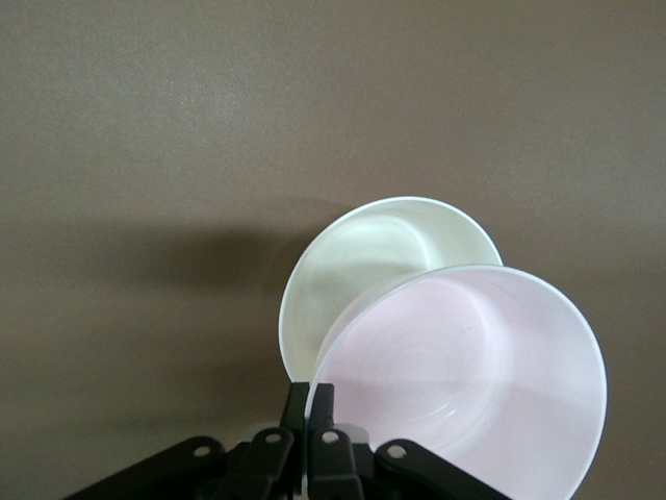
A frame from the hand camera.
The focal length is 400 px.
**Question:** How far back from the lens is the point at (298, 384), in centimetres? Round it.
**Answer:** 16

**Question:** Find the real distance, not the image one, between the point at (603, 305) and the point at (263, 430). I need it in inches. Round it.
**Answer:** 11

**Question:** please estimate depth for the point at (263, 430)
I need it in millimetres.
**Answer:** 122

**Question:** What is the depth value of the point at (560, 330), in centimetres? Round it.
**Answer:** 16

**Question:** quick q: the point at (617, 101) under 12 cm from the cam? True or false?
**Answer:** False

